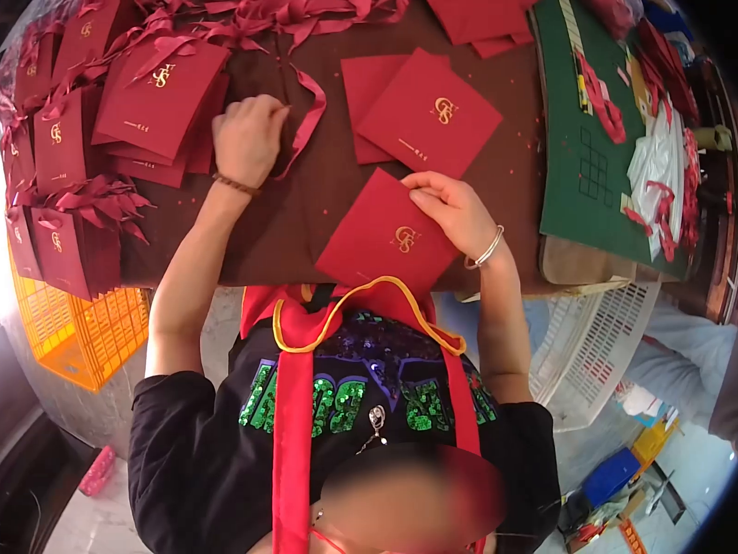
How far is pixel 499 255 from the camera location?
26.4 centimetres

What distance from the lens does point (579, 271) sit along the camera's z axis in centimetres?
40.0

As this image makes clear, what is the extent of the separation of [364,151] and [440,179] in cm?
10.5

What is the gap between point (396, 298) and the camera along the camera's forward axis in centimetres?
28.3

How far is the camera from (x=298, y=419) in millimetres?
162

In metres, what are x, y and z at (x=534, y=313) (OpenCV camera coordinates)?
(0.469, 0.099, 0.700)

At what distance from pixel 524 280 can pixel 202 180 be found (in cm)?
50.3

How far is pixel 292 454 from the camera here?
0.143m

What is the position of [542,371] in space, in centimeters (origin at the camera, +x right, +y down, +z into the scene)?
(55.7, 29.1, 74.0)

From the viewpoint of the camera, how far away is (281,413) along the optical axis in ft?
0.537

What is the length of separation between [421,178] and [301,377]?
22.4 centimetres

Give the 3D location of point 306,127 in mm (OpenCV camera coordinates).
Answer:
(-72, -182, 304)

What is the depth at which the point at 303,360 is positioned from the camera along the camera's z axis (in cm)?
19.6

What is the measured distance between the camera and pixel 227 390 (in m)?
0.187

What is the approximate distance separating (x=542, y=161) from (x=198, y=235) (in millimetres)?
476

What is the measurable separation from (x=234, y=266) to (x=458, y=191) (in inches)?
11.93

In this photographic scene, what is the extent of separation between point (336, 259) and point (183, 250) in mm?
178

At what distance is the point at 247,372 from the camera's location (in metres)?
0.196
